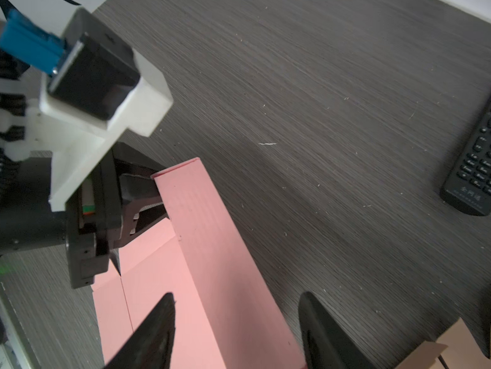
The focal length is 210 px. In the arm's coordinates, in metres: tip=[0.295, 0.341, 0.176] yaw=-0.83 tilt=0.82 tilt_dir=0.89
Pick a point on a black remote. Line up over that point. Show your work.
Black remote: pixel (471, 188)
Where the gripper would land: (245, 291)
Offset right in the image ~ 0.226 m
Offset up in the image ~ 0.083 m
Image right, in the arm's axes = (cos(yaw), sin(yaw)) = (cos(-0.83), sin(-0.83)) = (0.675, -0.738)
Image up, in the arm's axes = (-sin(yaw), cos(yaw)) = (0.738, 0.675)
Move = offset right * image right + offset up * image up = 0.226 * (0.675, -0.738) + 0.083 * (0.738, 0.675) = (0.214, -0.111) m
Goal = tip + move = (0.295, 0.341) + (0.214, -0.111) = (0.509, 0.230) m
Distance to move = sqrt(0.214**2 + (-0.111)**2) = 0.241 m
Lined up before the move (within 0.02 m)? 0.241 >= 0.02, so no
